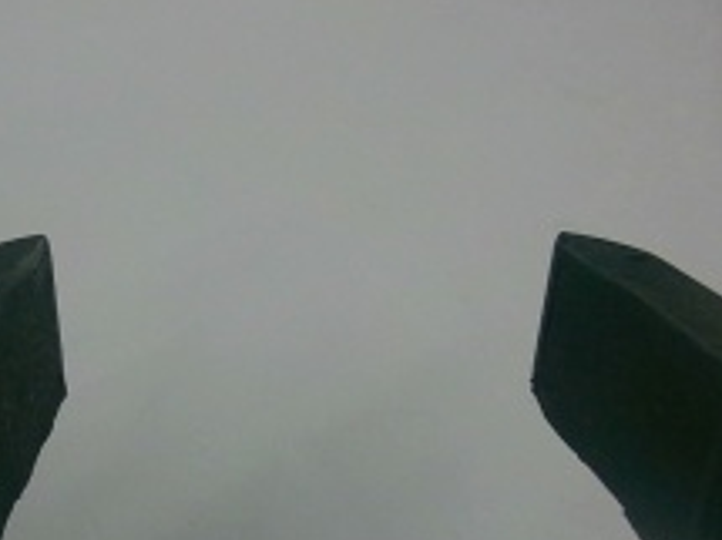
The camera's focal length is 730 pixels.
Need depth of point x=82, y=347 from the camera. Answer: about 17.8 centimetres
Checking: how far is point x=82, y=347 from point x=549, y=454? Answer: about 11.8 centimetres
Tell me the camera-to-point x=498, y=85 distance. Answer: about 31.3 centimetres
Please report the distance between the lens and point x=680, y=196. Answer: about 27.4 centimetres
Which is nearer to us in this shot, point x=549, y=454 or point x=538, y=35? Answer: point x=549, y=454
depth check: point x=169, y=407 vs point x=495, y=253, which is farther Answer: point x=495, y=253
